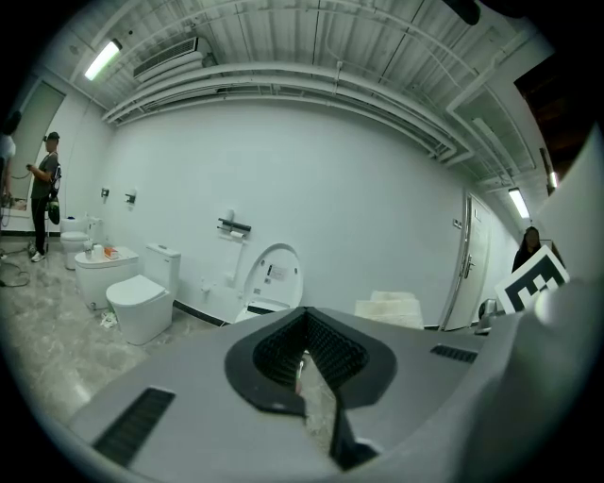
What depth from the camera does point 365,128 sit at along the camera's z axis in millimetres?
1285

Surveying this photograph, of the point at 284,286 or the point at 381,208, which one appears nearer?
the point at 284,286

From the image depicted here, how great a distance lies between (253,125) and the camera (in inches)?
49.11

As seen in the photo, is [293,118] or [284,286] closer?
[284,286]

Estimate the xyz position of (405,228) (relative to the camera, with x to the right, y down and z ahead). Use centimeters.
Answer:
(106.4, -12.1, 128.3)

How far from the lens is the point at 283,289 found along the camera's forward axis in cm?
104.9

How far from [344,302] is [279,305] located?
24.39 inches

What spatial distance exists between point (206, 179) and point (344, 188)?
1392 millimetres

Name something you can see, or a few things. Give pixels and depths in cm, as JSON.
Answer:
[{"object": "lid", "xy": [275, 276], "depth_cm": 105.9}]

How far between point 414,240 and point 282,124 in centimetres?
187.5

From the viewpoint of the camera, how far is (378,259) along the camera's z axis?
126.7 cm

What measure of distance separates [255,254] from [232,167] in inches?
35.12

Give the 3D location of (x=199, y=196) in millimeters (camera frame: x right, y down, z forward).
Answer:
(-1043, -444, 1224)

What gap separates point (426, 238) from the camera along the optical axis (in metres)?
1.291

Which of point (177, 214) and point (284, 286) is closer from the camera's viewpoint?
point (284, 286)

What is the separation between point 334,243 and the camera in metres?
1.254

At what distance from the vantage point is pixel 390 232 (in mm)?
1275

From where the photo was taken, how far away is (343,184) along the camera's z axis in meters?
1.266
